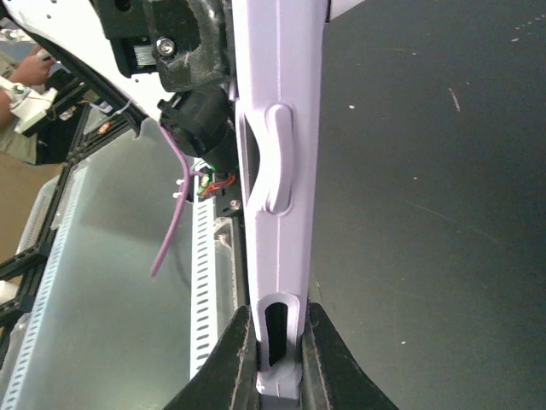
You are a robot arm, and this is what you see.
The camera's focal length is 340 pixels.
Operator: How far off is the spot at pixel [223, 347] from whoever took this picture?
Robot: 68 mm from the camera.
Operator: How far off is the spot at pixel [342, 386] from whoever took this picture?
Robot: 55 mm from the camera.
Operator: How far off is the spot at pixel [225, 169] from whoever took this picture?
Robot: 496 mm from the camera.
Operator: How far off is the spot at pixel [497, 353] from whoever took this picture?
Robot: 255 mm from the camera.
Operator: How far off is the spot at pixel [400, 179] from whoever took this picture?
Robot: 374 mm from the camera.
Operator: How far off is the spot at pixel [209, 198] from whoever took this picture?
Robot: 522 mm from the camera.
